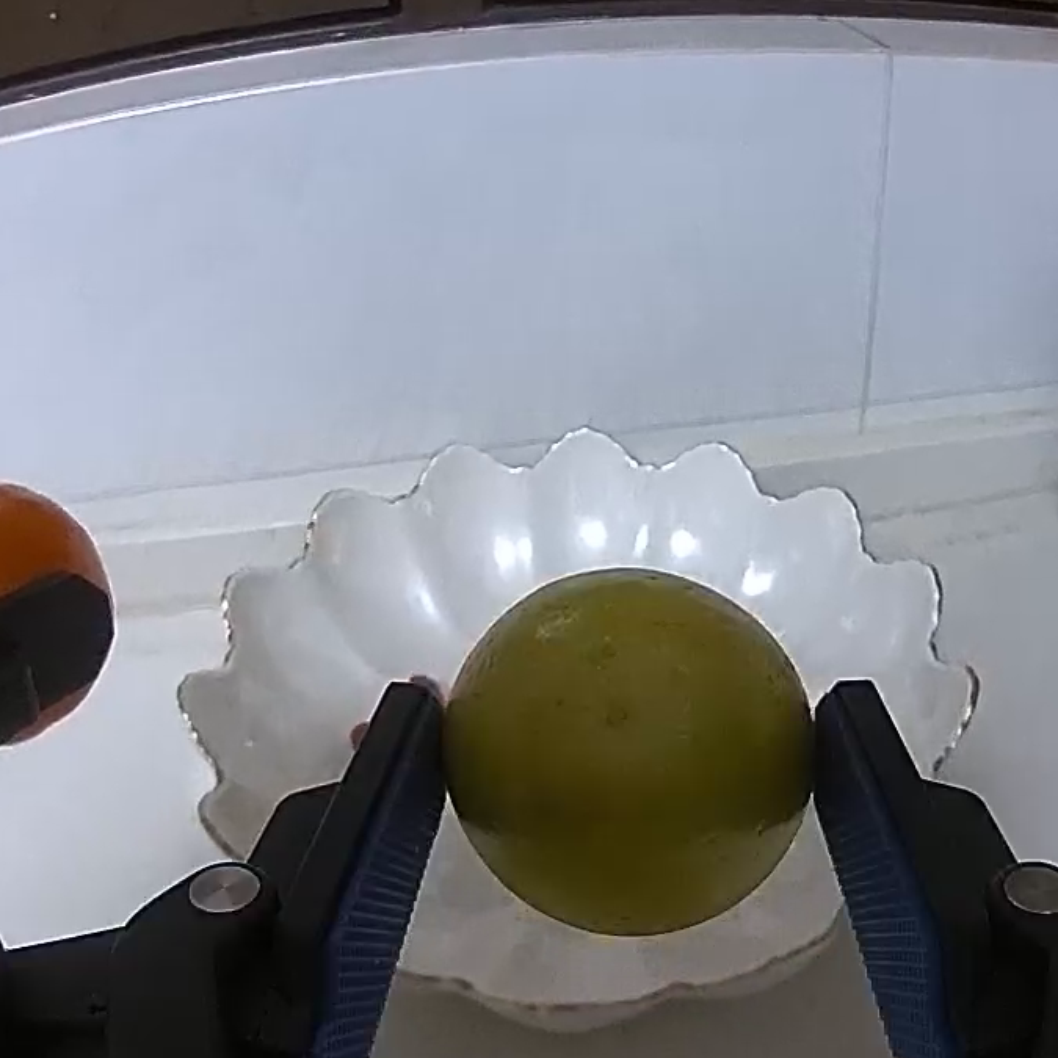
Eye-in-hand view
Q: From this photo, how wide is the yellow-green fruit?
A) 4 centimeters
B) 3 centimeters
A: A
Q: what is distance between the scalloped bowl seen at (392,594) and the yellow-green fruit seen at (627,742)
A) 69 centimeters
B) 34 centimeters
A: B
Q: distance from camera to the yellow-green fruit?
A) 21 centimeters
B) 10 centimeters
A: B
